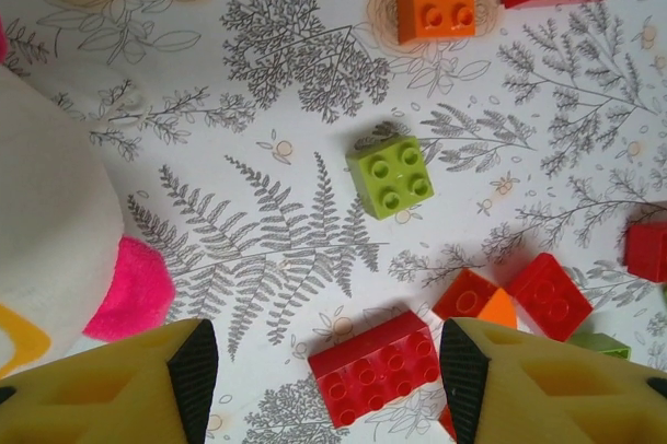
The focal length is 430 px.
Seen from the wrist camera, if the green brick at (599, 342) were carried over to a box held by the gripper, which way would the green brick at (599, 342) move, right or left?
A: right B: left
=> B: left
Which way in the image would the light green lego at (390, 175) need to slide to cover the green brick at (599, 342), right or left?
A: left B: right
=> B: right
